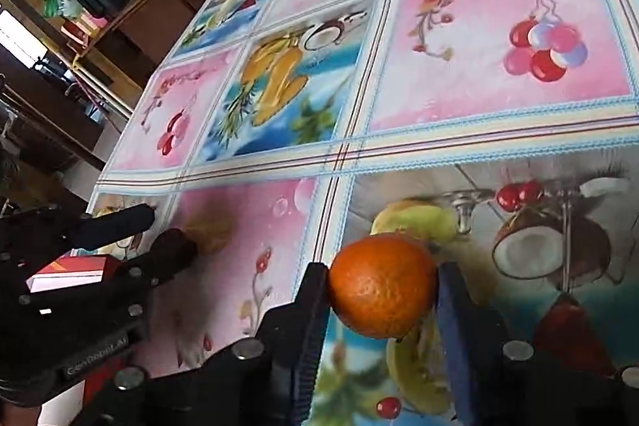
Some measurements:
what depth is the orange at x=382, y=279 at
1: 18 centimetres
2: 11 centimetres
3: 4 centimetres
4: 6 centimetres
2: 11 centimetres
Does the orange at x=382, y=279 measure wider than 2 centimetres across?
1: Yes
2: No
1: Yes
